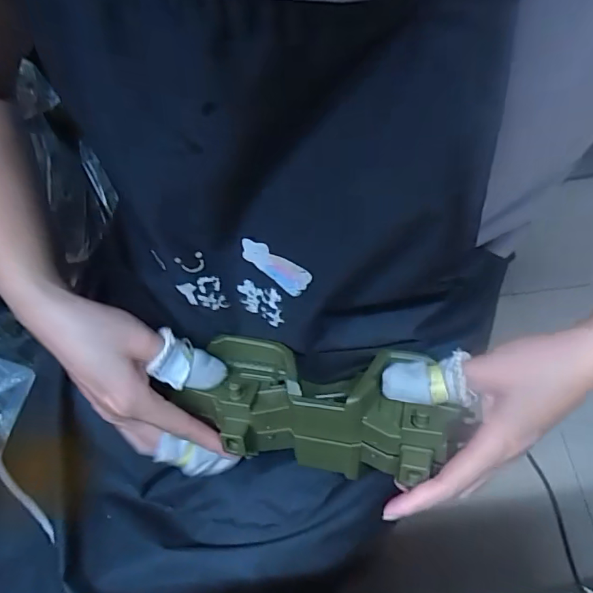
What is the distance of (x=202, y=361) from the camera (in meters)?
0.302

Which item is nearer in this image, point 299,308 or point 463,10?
point 463,10

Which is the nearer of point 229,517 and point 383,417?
point 383,417

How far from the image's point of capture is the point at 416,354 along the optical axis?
28.6cm

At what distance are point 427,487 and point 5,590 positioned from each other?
1.120 feet

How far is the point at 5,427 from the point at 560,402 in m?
0.814

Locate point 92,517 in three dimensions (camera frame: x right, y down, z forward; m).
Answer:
(-0.153, 0.166, 0.339)

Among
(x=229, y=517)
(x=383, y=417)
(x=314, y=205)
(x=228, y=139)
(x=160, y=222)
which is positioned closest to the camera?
(x=228, y=139)

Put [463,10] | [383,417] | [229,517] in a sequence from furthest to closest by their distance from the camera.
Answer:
[229,517]
[383,417]
[463,10]

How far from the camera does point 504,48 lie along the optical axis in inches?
6.66

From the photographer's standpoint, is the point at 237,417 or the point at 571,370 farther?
the point at 237,417

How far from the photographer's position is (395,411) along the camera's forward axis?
28.0cm

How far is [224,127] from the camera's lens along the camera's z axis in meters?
0.199

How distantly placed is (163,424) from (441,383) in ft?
0.556

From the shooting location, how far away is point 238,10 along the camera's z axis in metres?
0.164

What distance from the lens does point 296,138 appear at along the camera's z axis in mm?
199

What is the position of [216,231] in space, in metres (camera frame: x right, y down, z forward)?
(-0.043, -0.034, 0.256)

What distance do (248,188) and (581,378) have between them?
20.0cm

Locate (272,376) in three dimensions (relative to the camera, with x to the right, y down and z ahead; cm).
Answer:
(-1.6, 5.4, 31.1)

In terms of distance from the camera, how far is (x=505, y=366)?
0.848 ft

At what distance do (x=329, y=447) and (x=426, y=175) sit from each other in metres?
0.177

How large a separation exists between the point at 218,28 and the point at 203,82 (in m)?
0.021

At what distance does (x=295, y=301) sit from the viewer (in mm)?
278
